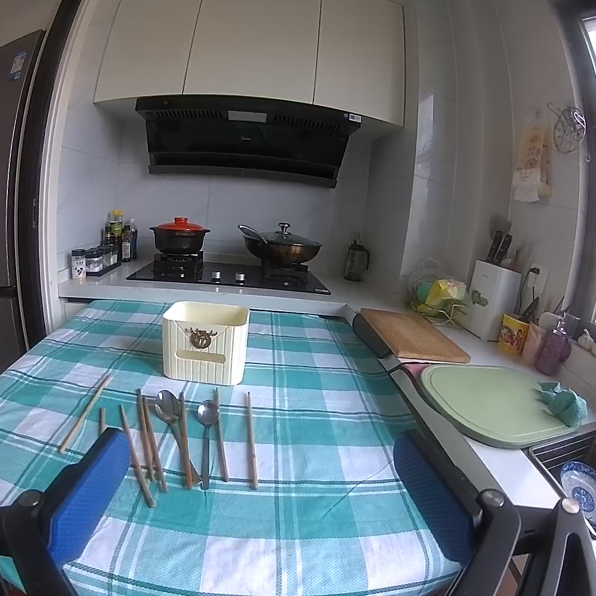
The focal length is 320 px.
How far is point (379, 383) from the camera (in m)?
0.68
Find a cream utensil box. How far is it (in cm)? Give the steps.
Location: (204, 338)
Opposite edges: (162, 339), (246, 346)
Size in pixels = sqrt((246 - 162)^2 + (346 - 339)^2) = 84 px
Actual size ≈ 16.3 cm
Depth = focal length * actual size / size in pixels = 320 * 16.3 / 84 = 62.1 cm
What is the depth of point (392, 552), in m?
0.29
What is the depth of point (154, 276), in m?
1.17
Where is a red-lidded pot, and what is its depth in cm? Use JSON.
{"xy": [178, 237], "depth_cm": 120.0}
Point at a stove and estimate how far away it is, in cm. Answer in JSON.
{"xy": [167, 267], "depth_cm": 124.4}
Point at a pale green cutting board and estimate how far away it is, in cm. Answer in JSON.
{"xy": [495, 406], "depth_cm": 47.2}
